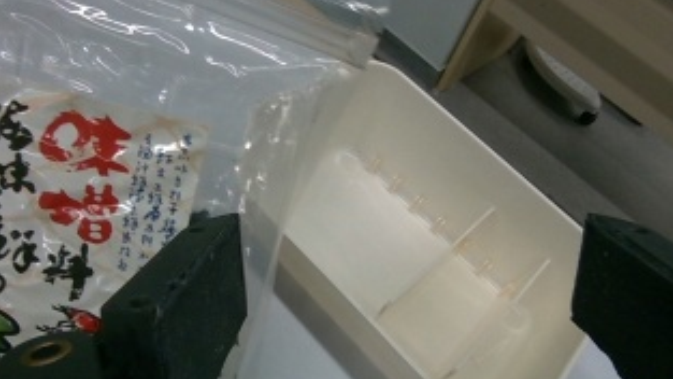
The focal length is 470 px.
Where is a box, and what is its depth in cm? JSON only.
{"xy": [431, 248], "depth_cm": 37.3}
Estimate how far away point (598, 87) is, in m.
1.290
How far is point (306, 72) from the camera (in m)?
0.197
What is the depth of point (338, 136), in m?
0.390
